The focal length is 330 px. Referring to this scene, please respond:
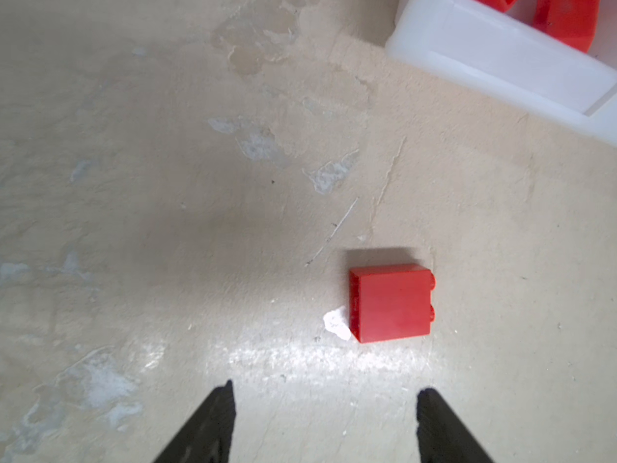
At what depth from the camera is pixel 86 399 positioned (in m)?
0.151

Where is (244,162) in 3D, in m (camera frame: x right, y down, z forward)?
(-0.029, -0.030, 0.154)

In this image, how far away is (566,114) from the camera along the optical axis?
14.9cm

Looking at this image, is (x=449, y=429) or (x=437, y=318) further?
(x=437, y=318)

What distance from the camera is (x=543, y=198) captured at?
0.189 metres

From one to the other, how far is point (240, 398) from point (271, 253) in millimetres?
67

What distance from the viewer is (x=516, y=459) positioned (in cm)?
20.2

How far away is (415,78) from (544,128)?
87 millimetres

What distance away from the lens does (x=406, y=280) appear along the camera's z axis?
0.523 ft

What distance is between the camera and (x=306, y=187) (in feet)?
0.528

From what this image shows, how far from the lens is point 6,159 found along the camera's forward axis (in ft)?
0.449

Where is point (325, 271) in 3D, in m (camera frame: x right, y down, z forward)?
(0.009, 0.018, 0.167)

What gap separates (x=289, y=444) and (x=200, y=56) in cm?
17.9

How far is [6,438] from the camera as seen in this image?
0.147 meters

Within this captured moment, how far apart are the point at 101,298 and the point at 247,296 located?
0.200 ft

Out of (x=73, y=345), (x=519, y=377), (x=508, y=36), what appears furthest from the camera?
(x=519, y=377)

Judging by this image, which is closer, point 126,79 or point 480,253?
point 126,79

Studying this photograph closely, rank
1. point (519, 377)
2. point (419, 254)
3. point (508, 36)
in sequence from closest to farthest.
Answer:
point (508, 36), point (419, 254), point (519, 377)

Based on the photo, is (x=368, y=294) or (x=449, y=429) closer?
(x=449, y=429)

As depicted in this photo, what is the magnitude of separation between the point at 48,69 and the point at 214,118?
64 mm

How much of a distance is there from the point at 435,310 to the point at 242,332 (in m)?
0.104

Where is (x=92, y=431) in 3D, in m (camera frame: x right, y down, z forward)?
(-0.094, 0.082, 0.153)

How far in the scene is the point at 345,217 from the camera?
166 millimetres
